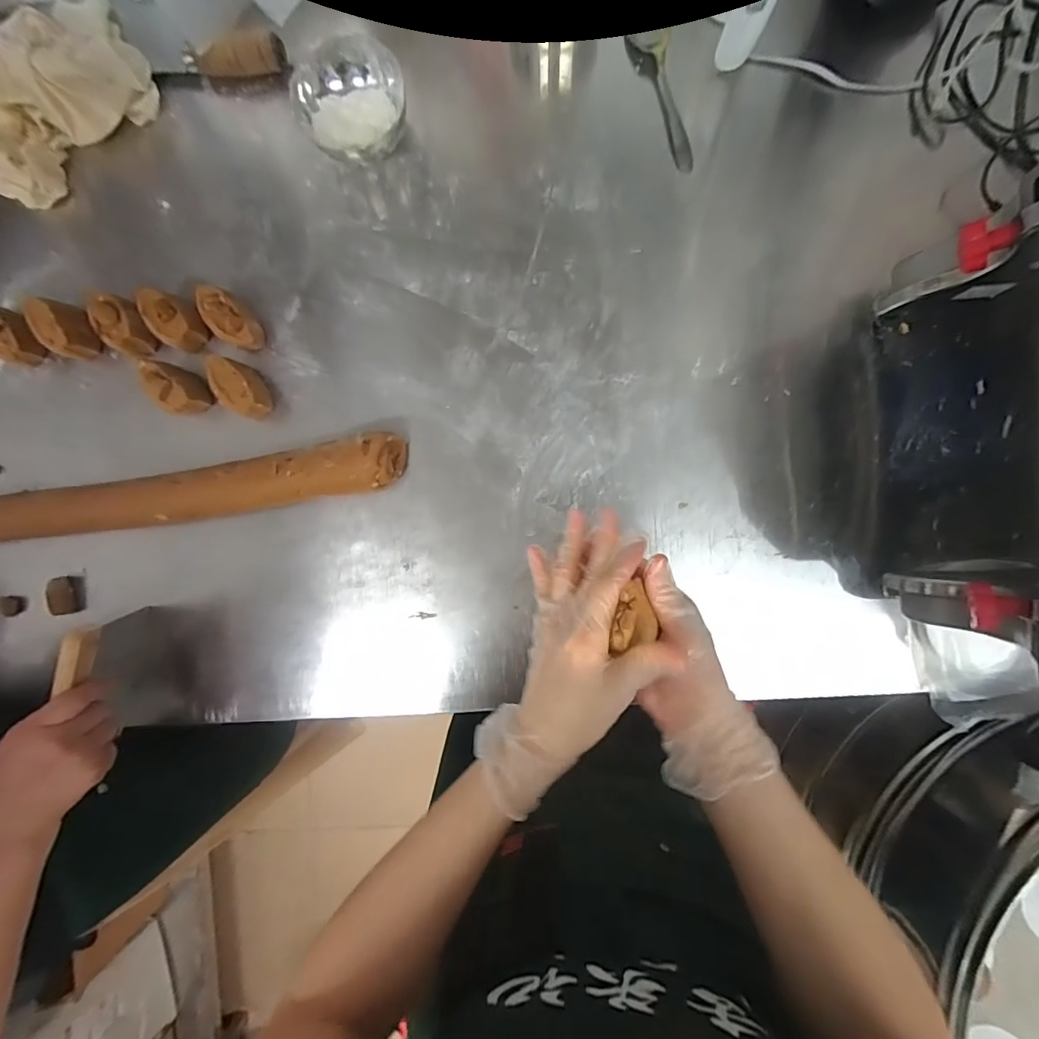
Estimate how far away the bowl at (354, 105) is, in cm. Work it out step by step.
Endpoints: (354, 32), (354, 161)
True size ≈ 13.0 cm
Size in the image = 161 − 32 = 129 px
Focal length ≈ 480 px
Depth = focal length × true size ÷ size in the image = 480 × 13.0 ÷ 129 = 48.4 cm
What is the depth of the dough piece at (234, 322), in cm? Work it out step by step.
Endpoints: (194, 289), (263, 349)
True size ≈ 9.6 cm
Size in the image = √((263 − 194)² + (349 − 289)²) = 91 px
Depth = focal length × true size ÷ size in the image = 480 × 9.6 ÷ 91 = 50.6 cm
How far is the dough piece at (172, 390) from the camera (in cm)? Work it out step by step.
Endpoints: (138, 373), (215, 403)
True size ≈ 8.6 cm
Size in the image = √((215 − 138)² + (403 − 373)²) = 83 px
Depth = focal length × true size ÷ size in the image = 480 × 8.6 ÷ 83 = 49.7 cm
